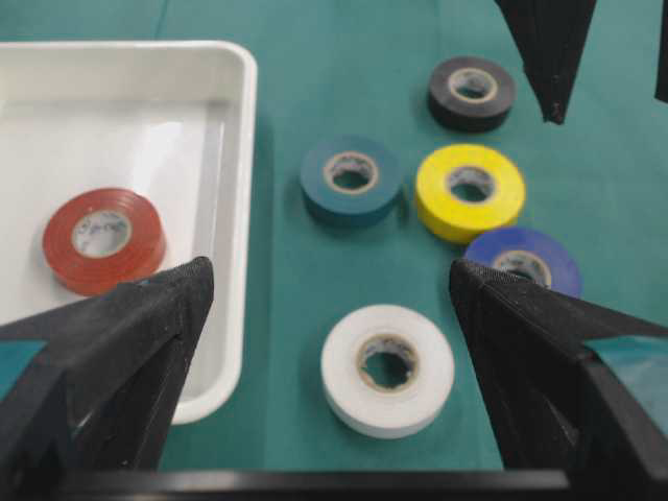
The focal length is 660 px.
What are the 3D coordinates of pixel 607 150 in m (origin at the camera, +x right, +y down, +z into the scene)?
(0.217, -0.072, 0.505)

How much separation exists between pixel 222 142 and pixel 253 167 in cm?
3.4

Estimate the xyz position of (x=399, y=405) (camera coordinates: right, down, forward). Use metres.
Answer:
(0.042, 0.089, 0.369)

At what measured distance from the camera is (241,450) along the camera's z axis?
1.235 ft

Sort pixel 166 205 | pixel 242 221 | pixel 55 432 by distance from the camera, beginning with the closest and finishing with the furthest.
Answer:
pixel 55 432 < pixel 242 221 < pixel 166 205

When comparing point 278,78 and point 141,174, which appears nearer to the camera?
point 141,174

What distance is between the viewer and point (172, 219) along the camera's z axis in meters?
0.462

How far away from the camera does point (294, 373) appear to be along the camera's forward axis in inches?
15.83

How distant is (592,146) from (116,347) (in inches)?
18.74

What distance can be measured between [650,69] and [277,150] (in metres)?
0.326

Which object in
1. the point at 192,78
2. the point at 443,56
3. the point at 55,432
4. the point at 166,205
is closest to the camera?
the point at 55,432

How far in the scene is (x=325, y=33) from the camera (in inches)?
22.54

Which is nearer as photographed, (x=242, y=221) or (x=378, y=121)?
(x=242, y=221)

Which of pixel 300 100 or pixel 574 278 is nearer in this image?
pixel 574 278

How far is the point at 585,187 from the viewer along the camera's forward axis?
48.5cm

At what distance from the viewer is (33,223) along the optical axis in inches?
18.00

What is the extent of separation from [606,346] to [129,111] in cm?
47.7

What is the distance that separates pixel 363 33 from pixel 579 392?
517 millimetres

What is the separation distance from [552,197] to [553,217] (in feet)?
0.059

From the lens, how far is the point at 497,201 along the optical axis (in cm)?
45.2

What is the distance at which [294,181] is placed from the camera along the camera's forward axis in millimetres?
484

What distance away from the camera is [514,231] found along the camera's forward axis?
0.439m

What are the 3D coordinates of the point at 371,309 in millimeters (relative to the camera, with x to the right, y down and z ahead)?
(28, 39, 404)
